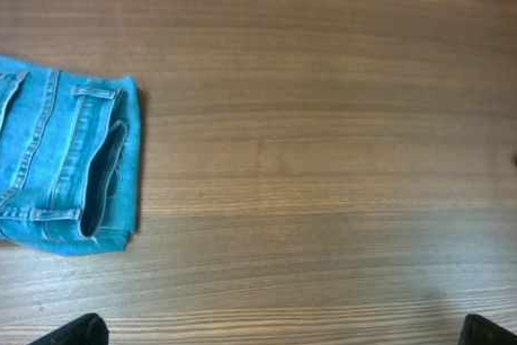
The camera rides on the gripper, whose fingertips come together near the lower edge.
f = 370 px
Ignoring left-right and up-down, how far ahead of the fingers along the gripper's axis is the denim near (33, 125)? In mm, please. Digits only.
336
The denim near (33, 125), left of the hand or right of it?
left
